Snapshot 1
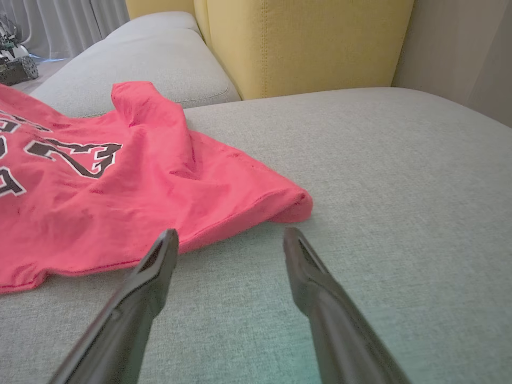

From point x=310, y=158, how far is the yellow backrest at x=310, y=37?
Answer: 13.8 inches
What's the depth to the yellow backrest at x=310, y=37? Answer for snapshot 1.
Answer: 19.8 inches
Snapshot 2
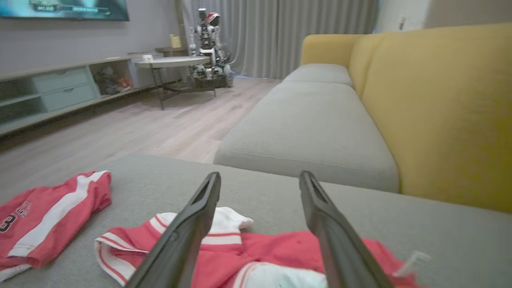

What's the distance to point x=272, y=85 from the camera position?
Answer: 118.9 inches
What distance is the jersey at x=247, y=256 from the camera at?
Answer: 9.0 inches
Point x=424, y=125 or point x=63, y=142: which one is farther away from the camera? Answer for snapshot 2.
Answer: point x=63, y=142
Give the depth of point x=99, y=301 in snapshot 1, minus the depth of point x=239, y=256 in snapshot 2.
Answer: -3.3 inches
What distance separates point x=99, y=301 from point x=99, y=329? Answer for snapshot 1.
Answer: 4.1 inches
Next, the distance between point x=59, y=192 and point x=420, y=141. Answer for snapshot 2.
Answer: 31.0 inches
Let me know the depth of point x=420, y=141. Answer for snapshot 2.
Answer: 19.3 inches
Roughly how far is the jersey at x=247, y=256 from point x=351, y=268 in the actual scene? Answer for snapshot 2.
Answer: 7.6 inches
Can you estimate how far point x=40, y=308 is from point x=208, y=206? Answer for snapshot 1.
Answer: 4.8 inches
